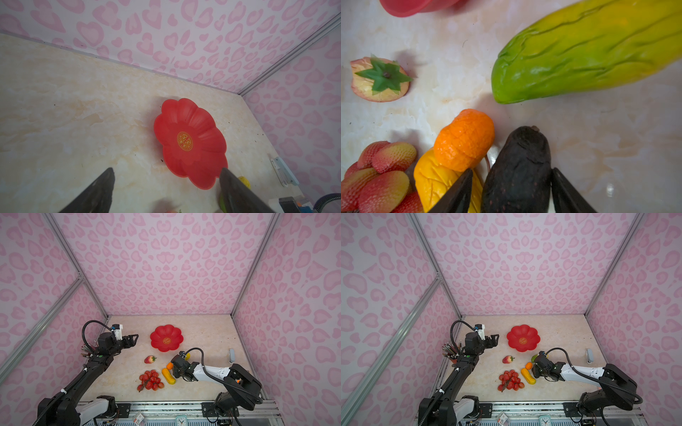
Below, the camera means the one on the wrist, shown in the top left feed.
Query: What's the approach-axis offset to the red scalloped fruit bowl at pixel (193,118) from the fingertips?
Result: 30.8 cm
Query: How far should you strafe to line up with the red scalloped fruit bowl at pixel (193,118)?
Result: right 10.4 cm
